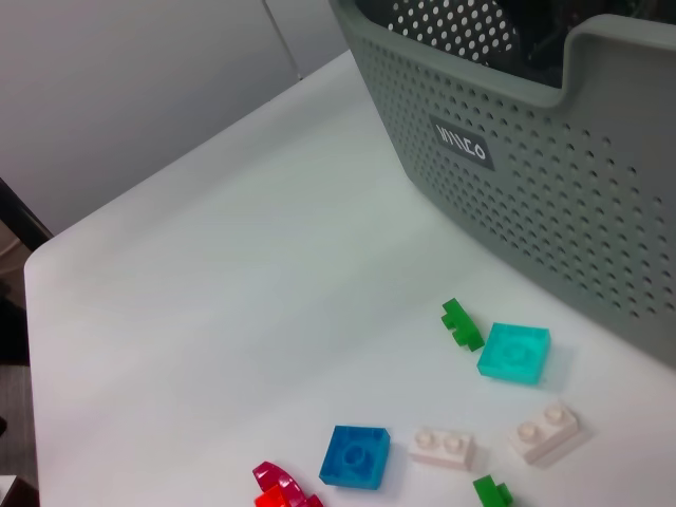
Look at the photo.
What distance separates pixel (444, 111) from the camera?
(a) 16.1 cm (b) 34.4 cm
b

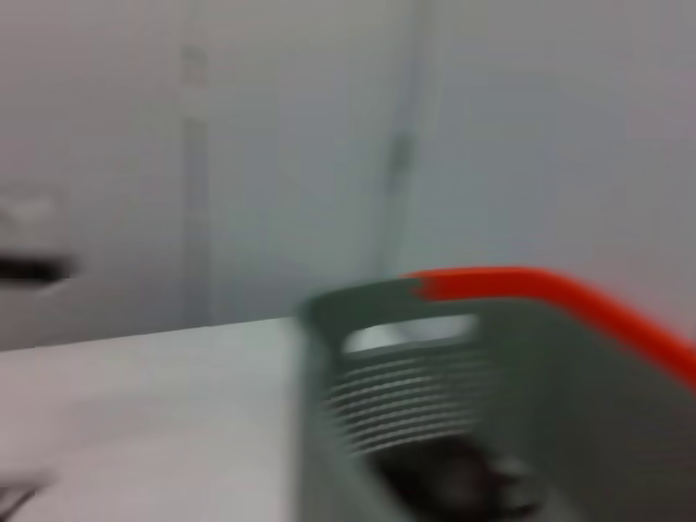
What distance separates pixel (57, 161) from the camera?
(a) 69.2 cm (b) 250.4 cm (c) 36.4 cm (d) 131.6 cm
a

